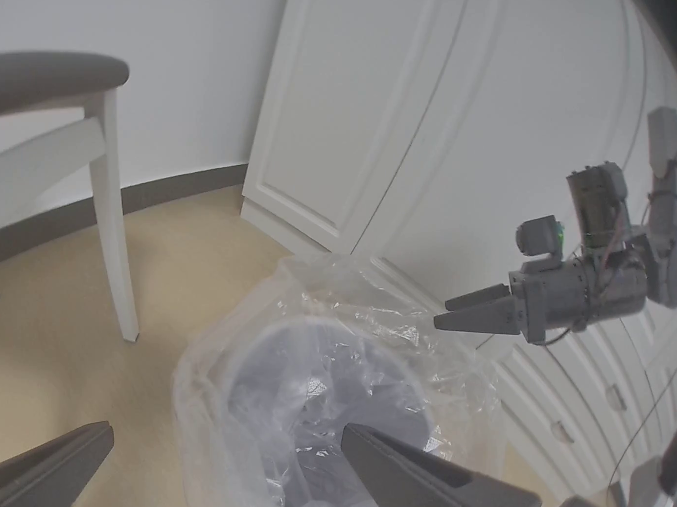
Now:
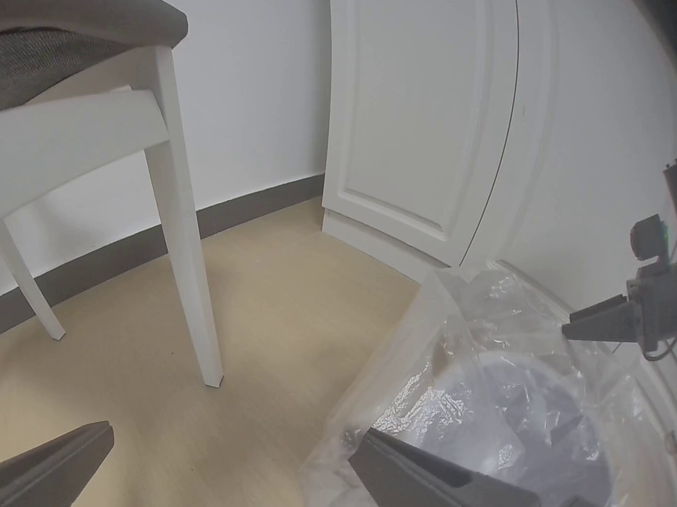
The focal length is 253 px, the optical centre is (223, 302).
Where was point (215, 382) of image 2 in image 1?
[132, 337]
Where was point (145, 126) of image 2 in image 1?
[90, 149]
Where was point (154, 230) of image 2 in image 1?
[86, 201]
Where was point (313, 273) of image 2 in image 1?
[225, 252]
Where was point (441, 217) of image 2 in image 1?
[338, 217]
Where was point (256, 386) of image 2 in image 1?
[165, 342]
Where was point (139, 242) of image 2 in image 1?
[72, 214]
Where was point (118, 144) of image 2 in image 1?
[72, 165]
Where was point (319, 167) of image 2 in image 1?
[245, 158]
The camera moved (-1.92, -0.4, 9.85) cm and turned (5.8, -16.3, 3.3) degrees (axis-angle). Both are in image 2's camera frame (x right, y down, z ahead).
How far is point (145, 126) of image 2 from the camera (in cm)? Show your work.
Match in image 1: (90, 149)
Lens distortion: too large to triangulate
Depth ≈ 13.2 cm
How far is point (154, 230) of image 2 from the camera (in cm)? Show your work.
Match in image 1: (86, 201)
Lens distortion: too large to triangulate
Depth ≈ 64.9 cm
